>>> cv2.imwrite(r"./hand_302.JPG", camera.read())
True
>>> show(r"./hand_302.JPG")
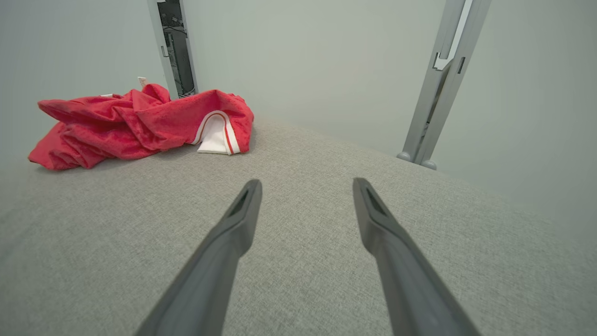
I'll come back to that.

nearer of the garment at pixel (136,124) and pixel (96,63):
the garment at pixel (136,124)
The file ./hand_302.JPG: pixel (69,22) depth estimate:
584mm
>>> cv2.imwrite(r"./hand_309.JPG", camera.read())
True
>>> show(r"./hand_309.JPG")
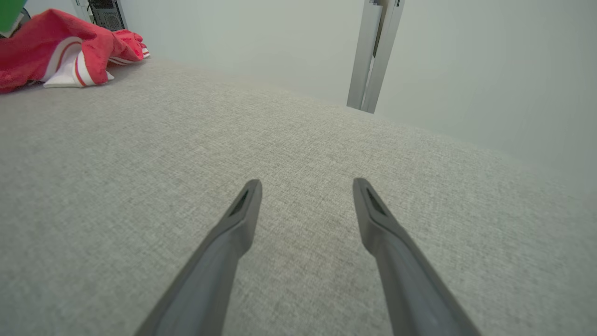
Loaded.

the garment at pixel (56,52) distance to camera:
272mm
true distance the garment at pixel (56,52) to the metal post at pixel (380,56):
555mm
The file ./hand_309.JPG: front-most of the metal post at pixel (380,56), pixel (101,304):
pixel (101,304)
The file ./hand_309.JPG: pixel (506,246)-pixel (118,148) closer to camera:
pixel (506,246)
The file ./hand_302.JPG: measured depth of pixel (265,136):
407mm
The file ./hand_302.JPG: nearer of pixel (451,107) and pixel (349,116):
pixel (451,107)
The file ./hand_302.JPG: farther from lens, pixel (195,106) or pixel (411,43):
pixel (411,43)
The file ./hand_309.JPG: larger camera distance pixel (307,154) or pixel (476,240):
pixel (307,154)
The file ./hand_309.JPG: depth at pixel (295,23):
573mm
